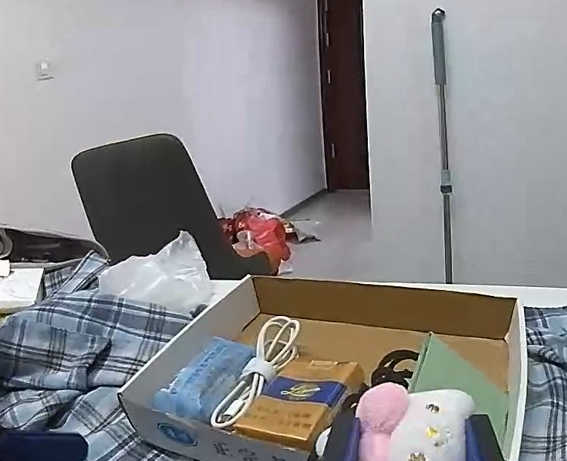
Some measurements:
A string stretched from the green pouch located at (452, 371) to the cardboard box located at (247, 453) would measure 12.7 cm.
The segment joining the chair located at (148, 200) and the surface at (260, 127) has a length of 238.0 cm.
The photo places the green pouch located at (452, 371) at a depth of 24.1 cm.
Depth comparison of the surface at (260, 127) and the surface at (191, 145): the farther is the surface at (260, 127).
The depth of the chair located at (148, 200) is 103.6 cm.
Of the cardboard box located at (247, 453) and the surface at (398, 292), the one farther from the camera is the surface at (398, 292).
